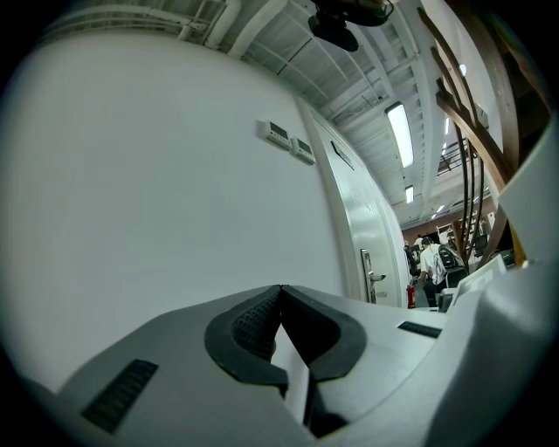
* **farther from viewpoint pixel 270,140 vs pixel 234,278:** Pixel 270,140.
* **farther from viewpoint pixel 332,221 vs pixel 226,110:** Pixel 332,221.
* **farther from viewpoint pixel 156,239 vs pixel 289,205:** Pixel 289,205.
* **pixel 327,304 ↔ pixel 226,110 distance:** 16.7 inches.
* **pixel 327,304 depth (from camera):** 2.8 inches.
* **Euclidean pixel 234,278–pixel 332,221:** 13.1 inches.
